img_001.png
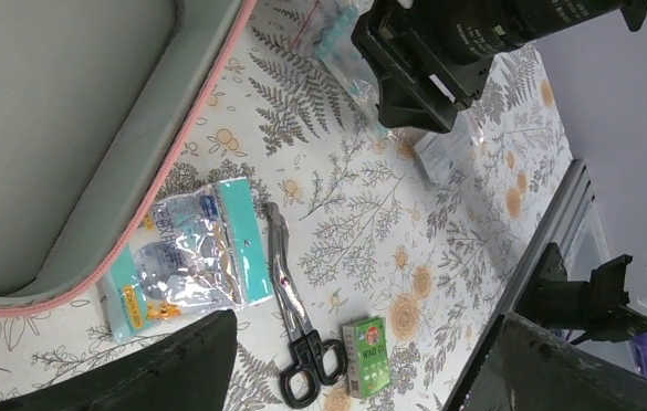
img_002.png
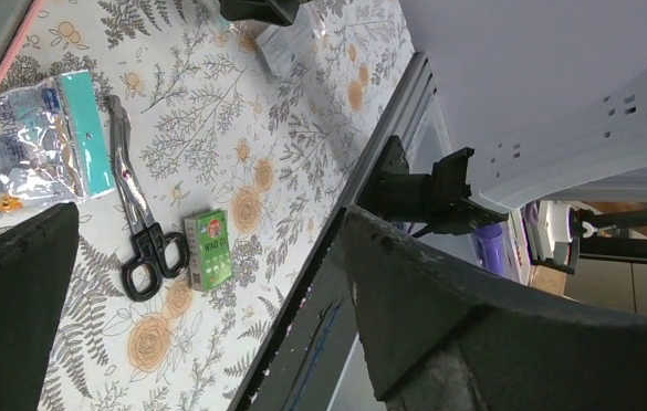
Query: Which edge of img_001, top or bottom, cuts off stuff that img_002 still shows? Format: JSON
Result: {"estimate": "bottom"}
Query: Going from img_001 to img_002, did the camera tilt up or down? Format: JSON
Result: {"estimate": "down"}
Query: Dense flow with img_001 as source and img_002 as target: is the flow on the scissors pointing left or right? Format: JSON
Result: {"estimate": "left"}
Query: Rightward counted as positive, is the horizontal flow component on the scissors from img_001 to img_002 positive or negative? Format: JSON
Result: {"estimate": "negative"}
